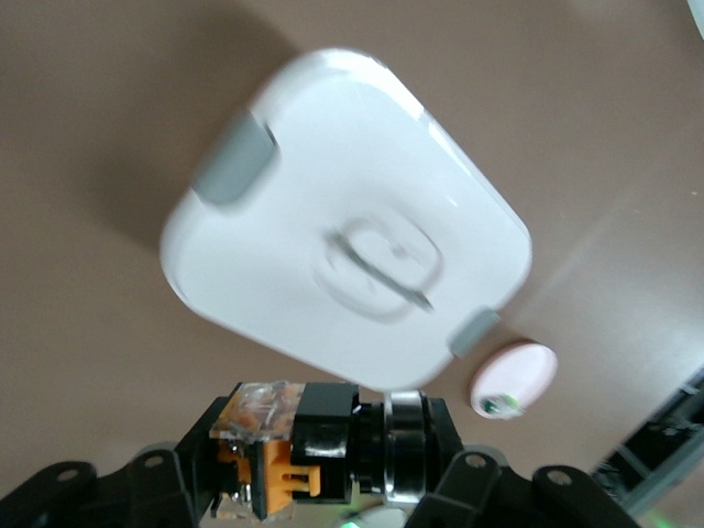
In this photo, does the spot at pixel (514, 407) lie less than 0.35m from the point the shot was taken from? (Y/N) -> N
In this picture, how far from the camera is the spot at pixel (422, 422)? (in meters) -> 0.131m
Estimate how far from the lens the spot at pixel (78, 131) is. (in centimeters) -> 38.2cm
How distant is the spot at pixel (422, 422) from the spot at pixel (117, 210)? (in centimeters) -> 40.9cm
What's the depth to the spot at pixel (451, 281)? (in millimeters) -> 422mm
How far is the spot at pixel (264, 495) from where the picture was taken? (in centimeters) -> 12.2cm
